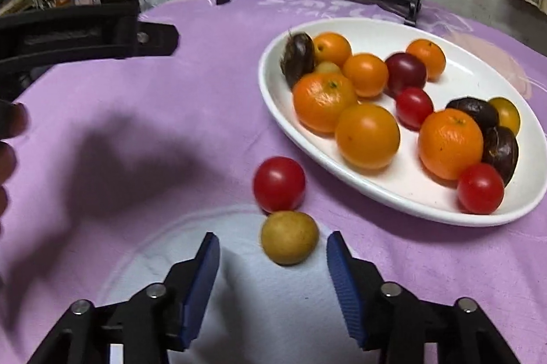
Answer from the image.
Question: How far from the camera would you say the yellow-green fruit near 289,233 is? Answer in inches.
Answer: Around 4.8 inches.

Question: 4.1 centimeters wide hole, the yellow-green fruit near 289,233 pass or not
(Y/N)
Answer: Y.

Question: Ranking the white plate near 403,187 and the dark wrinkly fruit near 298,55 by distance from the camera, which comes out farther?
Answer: Farther: the dark wrinkly fruit

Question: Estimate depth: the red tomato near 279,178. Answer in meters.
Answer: The camera is 0.137 meters from the red tomato near 279,178.

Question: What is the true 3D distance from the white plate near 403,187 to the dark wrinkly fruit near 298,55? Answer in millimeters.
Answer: Around 113 millimeters.

